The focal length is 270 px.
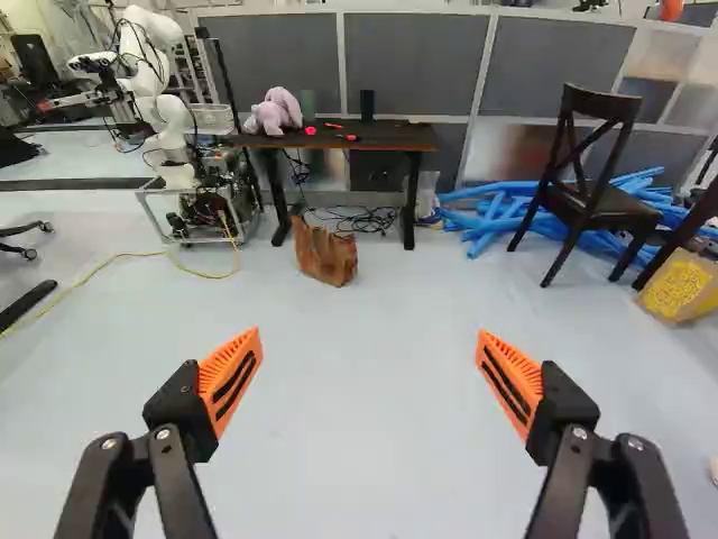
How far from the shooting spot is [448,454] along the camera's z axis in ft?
2.83

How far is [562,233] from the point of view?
5.789 ft

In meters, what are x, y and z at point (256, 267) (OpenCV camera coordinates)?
(-0.676, -0.082, 1.597)

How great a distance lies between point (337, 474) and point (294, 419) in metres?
0.23

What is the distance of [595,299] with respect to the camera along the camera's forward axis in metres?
1.39

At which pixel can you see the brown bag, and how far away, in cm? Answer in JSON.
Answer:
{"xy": [325, 253], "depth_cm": 138.8}

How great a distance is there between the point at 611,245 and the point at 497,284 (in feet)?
2.75

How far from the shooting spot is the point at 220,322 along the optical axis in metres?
1.28

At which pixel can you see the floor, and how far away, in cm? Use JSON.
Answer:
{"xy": [360, 472], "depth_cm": 82.8}

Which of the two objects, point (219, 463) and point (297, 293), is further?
point (297, 293)

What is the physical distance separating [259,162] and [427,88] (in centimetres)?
124.2

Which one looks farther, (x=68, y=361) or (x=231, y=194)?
(x=231, y=194)

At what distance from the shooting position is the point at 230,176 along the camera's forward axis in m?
1.59

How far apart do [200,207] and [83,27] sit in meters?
6.11

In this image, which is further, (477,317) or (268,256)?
(268,256)

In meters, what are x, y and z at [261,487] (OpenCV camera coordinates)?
(-0.325, 0.619, 0.799)

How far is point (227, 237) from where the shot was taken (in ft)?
5.52

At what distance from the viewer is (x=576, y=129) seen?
5.842 feet

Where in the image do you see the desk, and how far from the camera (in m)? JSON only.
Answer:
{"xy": [394, 139], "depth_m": 1.377}

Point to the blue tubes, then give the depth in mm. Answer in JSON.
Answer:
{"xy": [489, 215], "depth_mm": 1778}

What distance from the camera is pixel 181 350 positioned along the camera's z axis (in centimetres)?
116.7
